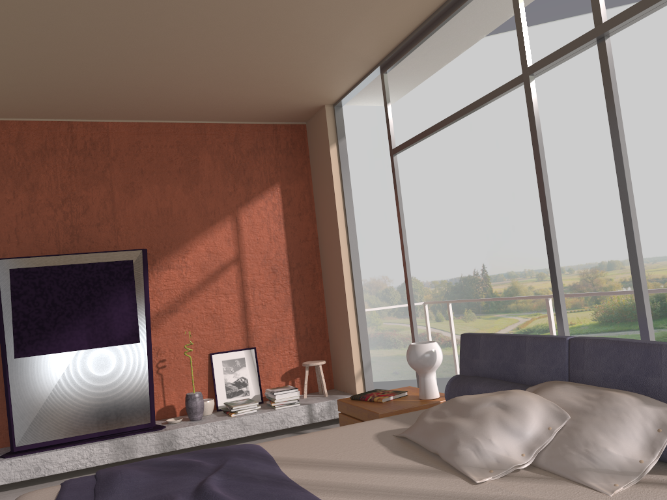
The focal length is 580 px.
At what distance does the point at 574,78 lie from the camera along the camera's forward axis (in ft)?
68.9

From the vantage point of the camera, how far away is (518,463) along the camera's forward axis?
6.69 feet

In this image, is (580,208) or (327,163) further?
(580,208)

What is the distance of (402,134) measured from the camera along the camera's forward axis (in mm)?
22812

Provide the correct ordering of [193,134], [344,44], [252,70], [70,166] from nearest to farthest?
[344,44], [252,70], [70,166], [193,134]

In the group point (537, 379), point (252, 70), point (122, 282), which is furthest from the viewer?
point (122, 282)

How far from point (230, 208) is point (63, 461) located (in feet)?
8.89

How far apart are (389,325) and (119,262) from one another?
1826 cm

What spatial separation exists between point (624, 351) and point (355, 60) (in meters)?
3.31

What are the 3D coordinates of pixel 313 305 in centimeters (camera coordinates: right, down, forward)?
(-21, 59, 612)

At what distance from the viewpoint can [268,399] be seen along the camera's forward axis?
229 inches

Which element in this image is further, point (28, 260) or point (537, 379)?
point (28, 260)

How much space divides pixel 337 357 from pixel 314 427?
736 mm

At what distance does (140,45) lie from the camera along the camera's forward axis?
161 inches

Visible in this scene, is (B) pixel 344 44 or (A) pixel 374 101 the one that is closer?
(B) pixel 344 44

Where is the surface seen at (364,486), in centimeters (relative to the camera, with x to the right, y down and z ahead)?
(11, 85, 207)

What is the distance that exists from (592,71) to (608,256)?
6.69 metres

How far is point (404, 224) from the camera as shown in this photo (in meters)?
4.83

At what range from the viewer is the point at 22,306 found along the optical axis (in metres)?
4.73

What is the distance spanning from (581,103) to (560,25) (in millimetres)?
3033

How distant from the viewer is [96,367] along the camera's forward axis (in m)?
4.86

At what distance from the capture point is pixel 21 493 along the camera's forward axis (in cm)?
447

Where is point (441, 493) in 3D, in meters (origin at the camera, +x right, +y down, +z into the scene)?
(0.36, 0.81, 1.92)
